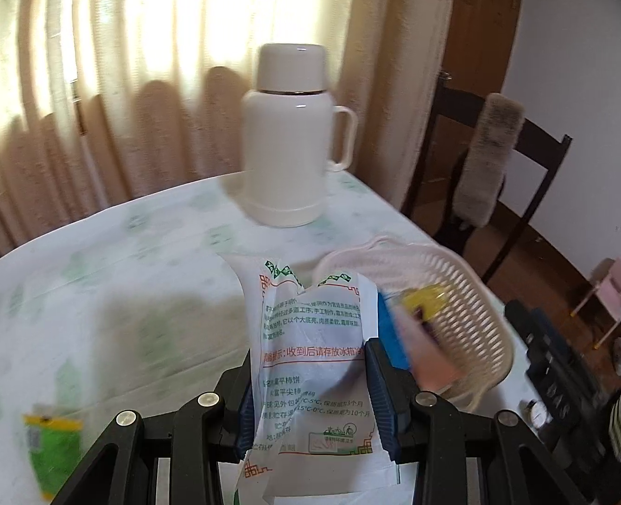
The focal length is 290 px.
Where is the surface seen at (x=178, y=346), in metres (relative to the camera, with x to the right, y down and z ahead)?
(-0.132, 0.091, 0.251)

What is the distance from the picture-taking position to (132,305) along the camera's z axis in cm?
27.7

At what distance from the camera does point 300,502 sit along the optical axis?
6.16 inches

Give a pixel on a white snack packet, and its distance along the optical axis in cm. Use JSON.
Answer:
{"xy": [315, 374], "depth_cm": 10.0}

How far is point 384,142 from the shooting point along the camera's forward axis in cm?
112.9

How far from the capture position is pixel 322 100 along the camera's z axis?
1.014ft

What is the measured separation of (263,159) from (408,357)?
0.277m

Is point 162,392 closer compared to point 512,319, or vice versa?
point 512,319

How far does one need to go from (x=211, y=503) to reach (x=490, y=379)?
22.2 cm

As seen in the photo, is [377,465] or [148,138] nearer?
[377,465]

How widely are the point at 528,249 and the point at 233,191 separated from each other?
2211mm

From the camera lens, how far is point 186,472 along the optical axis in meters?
0.044

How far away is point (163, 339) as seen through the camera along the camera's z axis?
253mm

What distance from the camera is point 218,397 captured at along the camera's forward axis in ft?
0.241

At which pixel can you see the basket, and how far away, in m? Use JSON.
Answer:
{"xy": [459, 300], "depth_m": 0.263}

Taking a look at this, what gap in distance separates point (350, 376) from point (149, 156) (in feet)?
2.935

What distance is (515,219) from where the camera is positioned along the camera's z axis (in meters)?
1.781

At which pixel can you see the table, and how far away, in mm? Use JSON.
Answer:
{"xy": [134, 282], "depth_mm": 302}

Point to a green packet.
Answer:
(53, 444)

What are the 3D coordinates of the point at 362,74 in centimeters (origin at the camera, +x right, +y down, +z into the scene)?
(18.6, -66.3, 89.7)
